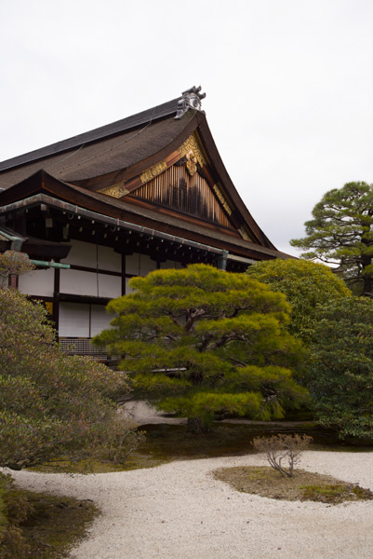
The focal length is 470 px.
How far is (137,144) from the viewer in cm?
1762

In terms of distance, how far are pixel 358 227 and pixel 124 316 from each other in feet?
55.0

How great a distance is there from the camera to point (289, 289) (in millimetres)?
11672

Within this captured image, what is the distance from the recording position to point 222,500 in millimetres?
6000

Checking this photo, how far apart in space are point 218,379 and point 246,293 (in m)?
1.92

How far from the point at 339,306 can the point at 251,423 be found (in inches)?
168

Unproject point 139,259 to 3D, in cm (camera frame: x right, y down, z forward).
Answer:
(-142, -61, 1441)

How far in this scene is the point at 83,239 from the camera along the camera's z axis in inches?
497

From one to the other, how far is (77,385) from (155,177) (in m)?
12.0

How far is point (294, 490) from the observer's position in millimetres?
6367

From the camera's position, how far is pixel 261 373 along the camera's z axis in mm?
8562

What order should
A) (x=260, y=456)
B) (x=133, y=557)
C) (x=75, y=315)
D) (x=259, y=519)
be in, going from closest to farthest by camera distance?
(x=133, y=557) → (x=259, y=519) → (x=260, y=456) → (x=75, y=315)

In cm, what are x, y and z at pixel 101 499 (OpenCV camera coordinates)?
(-109, 284, 611)

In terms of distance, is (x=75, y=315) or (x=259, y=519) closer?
(x=259, y=519)

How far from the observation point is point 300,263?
41.0ft

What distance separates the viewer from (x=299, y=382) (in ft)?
36.8

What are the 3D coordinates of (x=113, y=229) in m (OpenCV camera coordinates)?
(-1.78, -1.22, 11.62)

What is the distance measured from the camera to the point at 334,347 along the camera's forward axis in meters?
9.71

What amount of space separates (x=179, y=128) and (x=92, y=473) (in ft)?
46.2

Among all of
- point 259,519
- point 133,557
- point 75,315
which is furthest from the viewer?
point 75,315

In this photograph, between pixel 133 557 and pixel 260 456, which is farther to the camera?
pixel 260 456

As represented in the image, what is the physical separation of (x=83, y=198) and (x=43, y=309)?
528 cm

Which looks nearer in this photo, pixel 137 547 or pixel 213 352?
pixel 137 547
